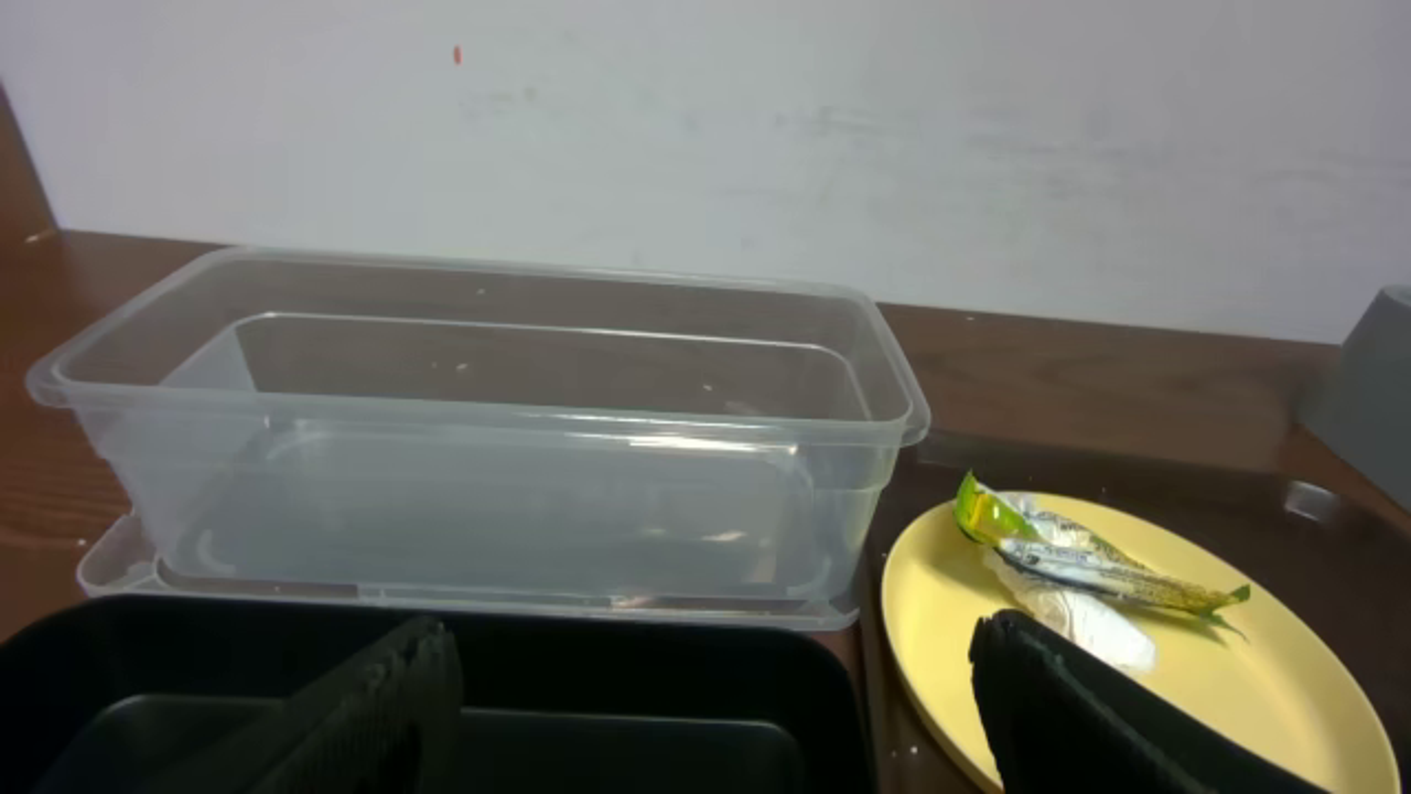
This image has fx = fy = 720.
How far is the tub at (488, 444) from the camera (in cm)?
25.4
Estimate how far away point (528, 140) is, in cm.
55.0
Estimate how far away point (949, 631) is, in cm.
30.6
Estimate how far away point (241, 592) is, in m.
0.295
